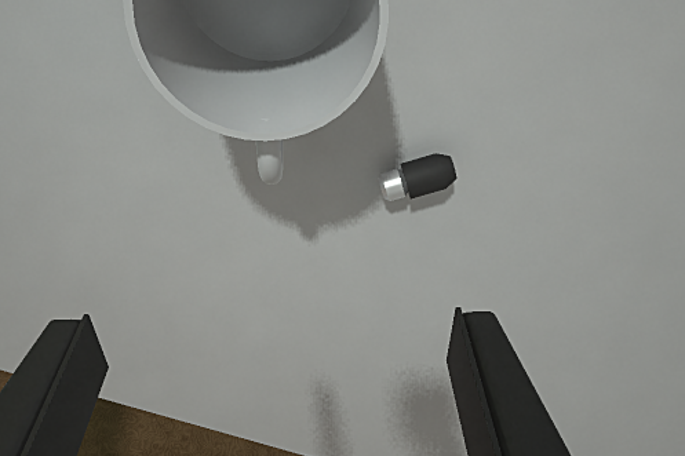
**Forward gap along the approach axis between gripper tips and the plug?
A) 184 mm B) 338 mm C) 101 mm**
A) 184 mm

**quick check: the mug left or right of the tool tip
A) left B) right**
A) left

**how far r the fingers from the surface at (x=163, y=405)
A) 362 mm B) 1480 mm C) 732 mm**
A) 362 mm

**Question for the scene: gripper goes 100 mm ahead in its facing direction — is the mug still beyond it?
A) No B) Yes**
B) Yes

